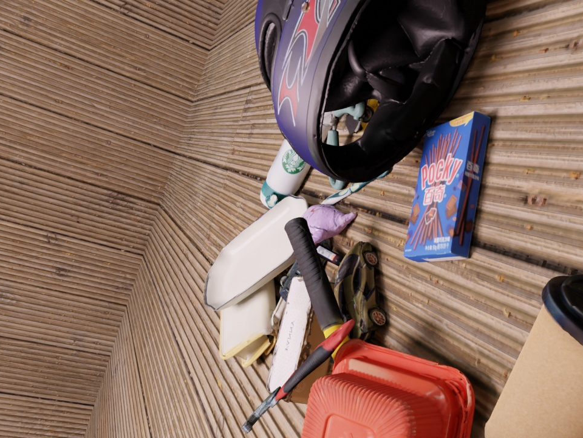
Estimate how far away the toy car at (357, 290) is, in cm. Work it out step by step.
Edge pixels: (353, 245), (367, 340)
Real span parallel to the image plane ≈ 12.2 cm
Apparent span = √((367 − 353)² + (340 − 245)²) = 96 px
Focal length ≈ 560 px
Depth = focal length × real span ÷ apparent span = 560 × 12.2 ÷ 96 = 71.2 cm
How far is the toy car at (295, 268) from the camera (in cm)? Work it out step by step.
Edge pixels: (278, 292), (332, 245)
Real span parallel to the image plane ≈ 11.1 cm
Apparent span = √((332 − 278)² + (292 − 245)²) = 72 px
Depth = focal length × real span ÷ apparent span = 560 × 11.1 ÷ 72 = 86.3 cm
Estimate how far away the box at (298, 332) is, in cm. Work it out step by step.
Edge pixels: (299, 276), (274, 390)
Real span parallel to the image plane ≈ 16.0 cm
Apparent span = √((299 − 274)² + (390 − 276)²) = 117 px
Depth = focal length × real span ÷ apparent span = 560 × 16.0 ÷ 117 = 76.6 cm
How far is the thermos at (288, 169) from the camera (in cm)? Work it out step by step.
Edge pixels: (295, 152), (267, 208)
Real span parallel to the image plane ≈ 11.3 cm
Apparent span = √((295 − 267)² + (208 − 152)²) = 63 px
Depth = focal length × real span ÷ apparent span = 560 × 11.3 ÷ 63 = 100.4 cm
